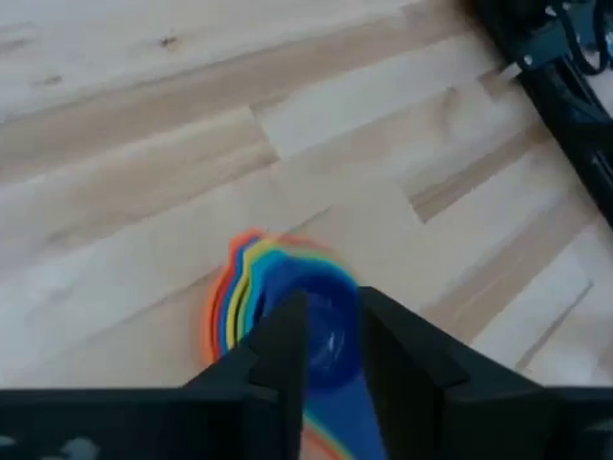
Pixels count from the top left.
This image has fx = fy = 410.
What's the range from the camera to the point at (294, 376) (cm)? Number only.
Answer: 6.8
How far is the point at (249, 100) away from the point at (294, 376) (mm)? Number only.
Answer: 248
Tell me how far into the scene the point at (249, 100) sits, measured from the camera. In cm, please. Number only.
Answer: 28.6
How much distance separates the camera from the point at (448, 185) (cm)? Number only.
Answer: 34.0
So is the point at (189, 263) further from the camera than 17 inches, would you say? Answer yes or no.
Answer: No.
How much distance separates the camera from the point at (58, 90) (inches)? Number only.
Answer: 9.1
